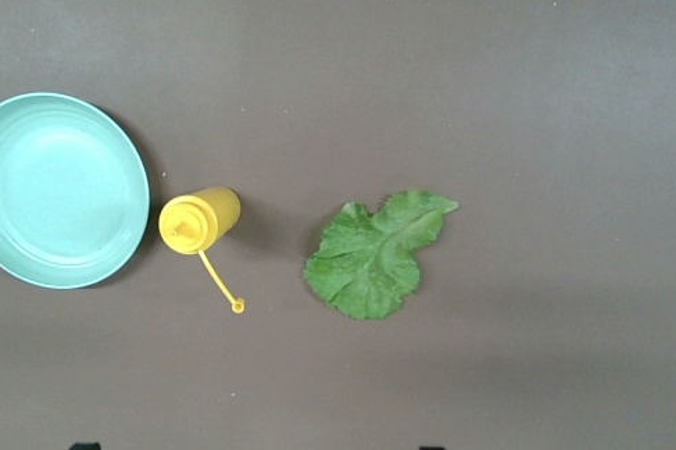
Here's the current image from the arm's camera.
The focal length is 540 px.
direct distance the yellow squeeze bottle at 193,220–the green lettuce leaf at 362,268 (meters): 0.214
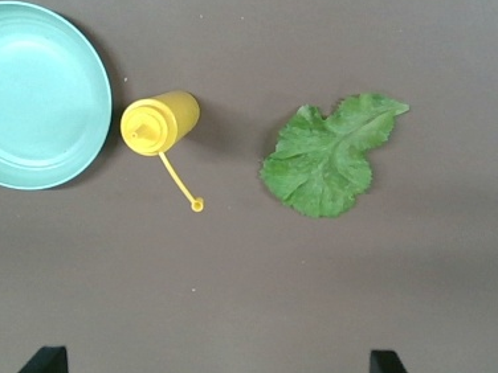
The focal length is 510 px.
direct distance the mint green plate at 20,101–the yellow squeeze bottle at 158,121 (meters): 0.236
